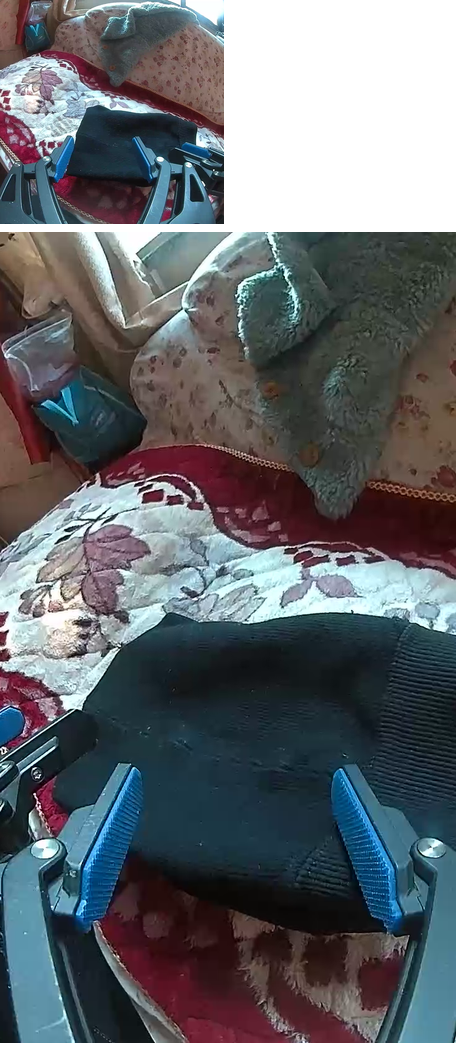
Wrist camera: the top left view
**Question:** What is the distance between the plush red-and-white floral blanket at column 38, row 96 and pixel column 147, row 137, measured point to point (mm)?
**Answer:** 321 mm or so.

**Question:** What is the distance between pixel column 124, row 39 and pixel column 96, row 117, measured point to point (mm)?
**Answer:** 440 mm or so.

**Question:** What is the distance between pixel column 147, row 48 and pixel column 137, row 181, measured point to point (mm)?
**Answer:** 500 mm or so.

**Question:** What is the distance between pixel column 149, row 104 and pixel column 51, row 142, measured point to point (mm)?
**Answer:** 377 mm or so.

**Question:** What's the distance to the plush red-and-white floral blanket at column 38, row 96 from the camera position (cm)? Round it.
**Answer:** 27 cm, roughly.

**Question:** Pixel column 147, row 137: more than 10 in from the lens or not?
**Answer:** No.

